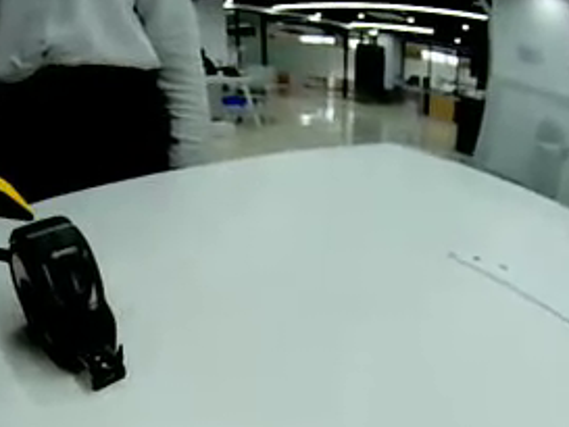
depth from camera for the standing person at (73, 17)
About 687 millimetres from the camera.

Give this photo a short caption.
Black tape measure on a white table

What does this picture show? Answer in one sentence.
A black tape measure sits on a white table in a large indoor space, with a person in a light top and dark bottoms standing beside the table.

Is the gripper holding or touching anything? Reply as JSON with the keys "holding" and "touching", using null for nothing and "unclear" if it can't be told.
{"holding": "unclear", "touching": "unclear"}

